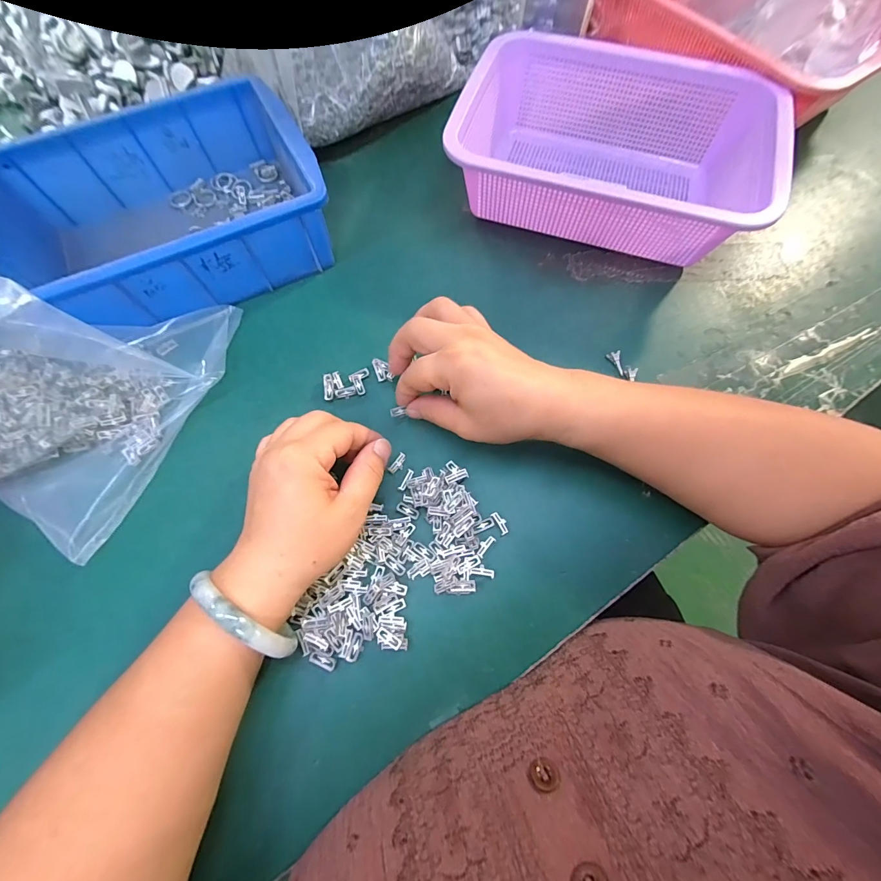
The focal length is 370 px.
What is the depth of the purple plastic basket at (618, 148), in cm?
34.5
